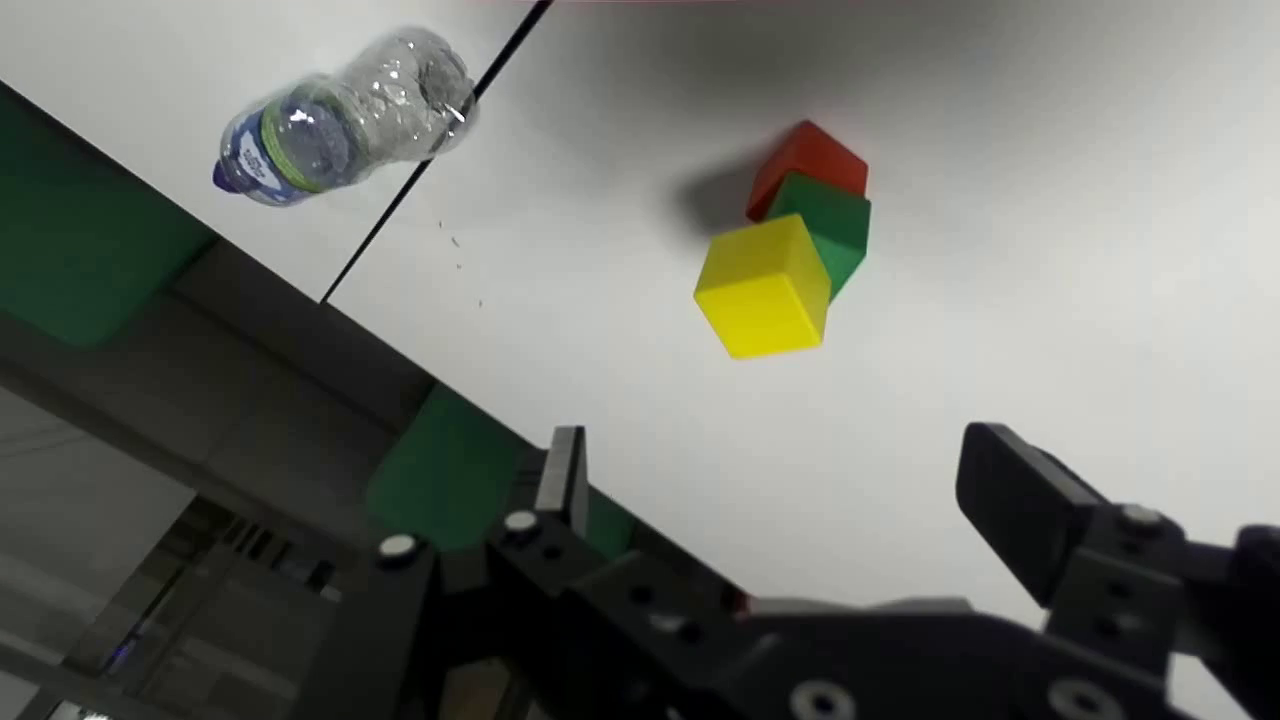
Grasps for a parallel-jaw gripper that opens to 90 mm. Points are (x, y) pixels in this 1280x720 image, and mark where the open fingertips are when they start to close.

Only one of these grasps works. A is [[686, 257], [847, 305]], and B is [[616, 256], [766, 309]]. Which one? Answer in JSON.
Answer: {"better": "A", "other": "finger_hits_object"}

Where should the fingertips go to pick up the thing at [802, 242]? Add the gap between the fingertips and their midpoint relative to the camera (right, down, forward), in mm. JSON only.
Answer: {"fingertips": [[684, 266], [852, 298]], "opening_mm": 88, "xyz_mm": [71, -40, 359]}

